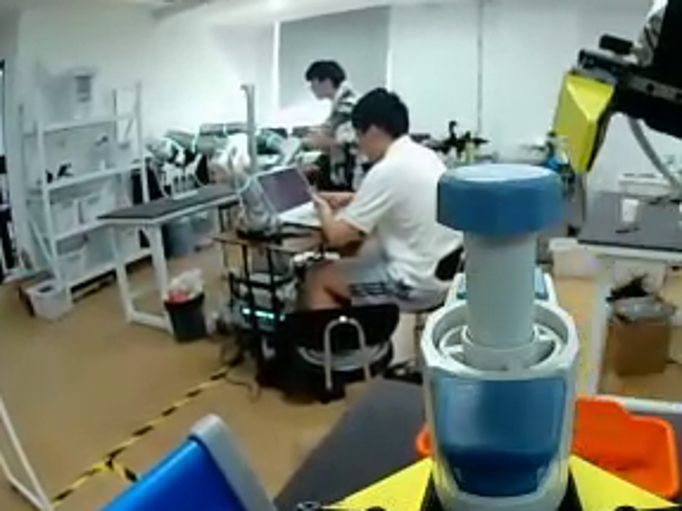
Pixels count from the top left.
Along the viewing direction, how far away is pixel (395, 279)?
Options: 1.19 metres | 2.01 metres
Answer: 2.01 metres
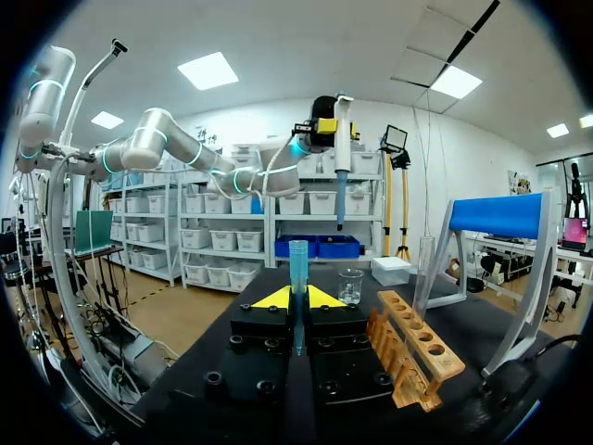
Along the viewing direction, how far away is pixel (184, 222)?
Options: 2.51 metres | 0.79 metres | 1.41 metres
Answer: 2.51 metres
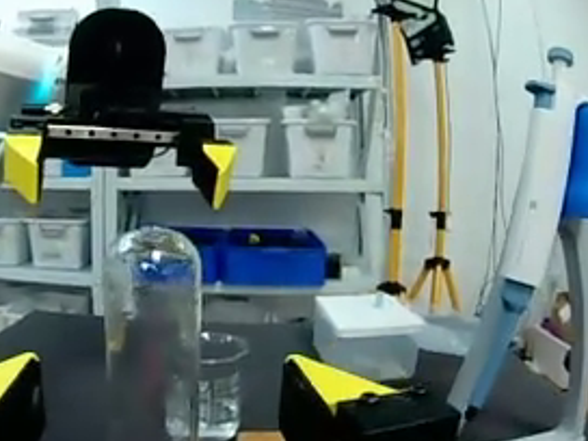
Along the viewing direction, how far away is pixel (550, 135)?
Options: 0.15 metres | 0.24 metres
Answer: 0.24 metres
